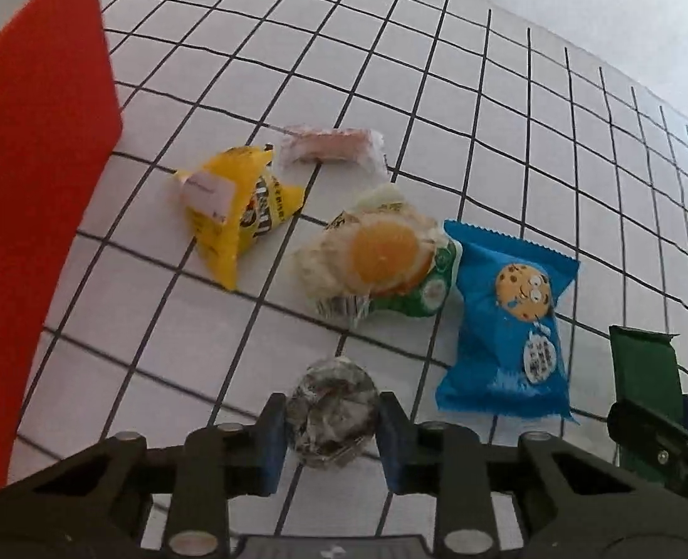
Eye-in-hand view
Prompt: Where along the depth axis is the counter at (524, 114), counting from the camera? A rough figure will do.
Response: 286 millimetres

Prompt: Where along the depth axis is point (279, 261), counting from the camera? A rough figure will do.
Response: 203 millimetres

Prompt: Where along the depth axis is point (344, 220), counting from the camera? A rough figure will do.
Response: 186 millimetres

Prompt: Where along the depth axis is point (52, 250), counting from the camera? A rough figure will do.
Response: 168 millimetres

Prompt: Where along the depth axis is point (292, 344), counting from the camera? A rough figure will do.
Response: 188 millimetres

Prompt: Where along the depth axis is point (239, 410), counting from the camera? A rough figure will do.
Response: 172 millimetres

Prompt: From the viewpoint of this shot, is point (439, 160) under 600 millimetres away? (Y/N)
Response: Y

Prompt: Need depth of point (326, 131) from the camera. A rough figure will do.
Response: 223 millimetres

